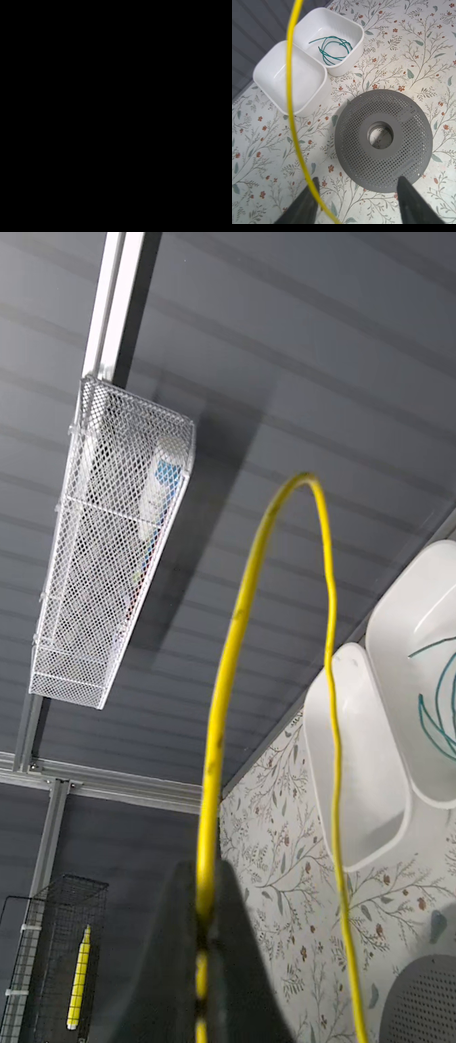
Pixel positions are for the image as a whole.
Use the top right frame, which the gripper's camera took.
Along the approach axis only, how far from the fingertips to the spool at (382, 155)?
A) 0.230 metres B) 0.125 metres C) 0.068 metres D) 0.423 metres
B

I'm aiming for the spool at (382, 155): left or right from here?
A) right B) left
A

